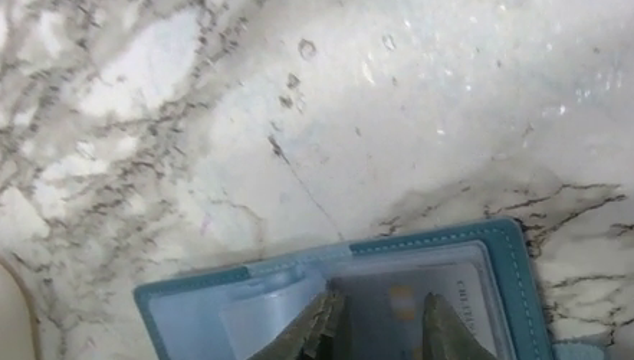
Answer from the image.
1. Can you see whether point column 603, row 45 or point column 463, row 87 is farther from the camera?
Point column 463, row 87.
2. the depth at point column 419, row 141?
Approx. 18.2 cm.
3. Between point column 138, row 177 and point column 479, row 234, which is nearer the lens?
Point column 479, row 234.
